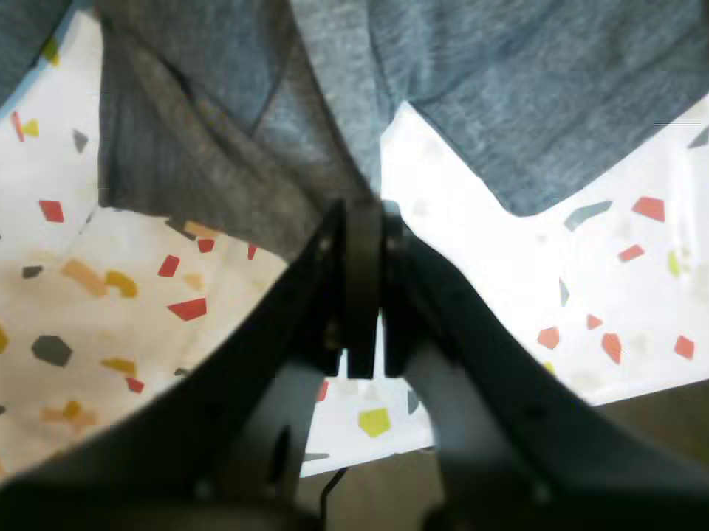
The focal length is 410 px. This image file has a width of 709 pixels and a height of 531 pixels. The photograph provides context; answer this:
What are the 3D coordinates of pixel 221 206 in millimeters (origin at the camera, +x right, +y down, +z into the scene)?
(-45, -20, 138)

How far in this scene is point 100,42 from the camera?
0.138 m

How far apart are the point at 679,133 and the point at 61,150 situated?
0.733 ft

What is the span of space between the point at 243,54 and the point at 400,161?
2.41 inches

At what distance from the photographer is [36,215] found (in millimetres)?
152

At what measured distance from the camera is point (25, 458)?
175mm

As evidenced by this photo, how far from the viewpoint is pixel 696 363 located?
159 millimetres

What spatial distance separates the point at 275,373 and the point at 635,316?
6.17 inches

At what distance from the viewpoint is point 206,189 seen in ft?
0.449

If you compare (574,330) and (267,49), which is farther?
(574,330)

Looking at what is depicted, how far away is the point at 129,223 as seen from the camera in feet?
0.501

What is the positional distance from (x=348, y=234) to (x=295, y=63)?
0.066m

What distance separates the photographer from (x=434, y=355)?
0.251 feet

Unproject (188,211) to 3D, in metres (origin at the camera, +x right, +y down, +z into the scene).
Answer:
(-0.059, -0.019, 0.147)

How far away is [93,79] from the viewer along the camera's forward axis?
0.462 feet

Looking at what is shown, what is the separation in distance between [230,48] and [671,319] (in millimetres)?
192

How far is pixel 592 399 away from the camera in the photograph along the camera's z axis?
0.163m

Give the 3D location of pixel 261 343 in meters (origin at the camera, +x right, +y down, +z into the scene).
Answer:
(-0.016, 0.013, 0.071)
